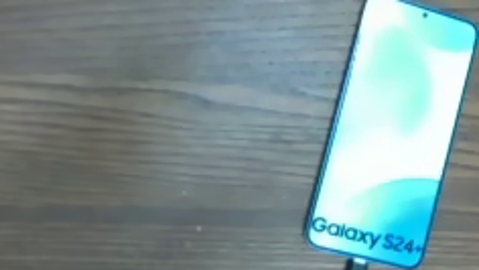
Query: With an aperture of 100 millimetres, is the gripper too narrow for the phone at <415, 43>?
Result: no
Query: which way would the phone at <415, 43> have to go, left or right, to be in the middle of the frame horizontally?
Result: left
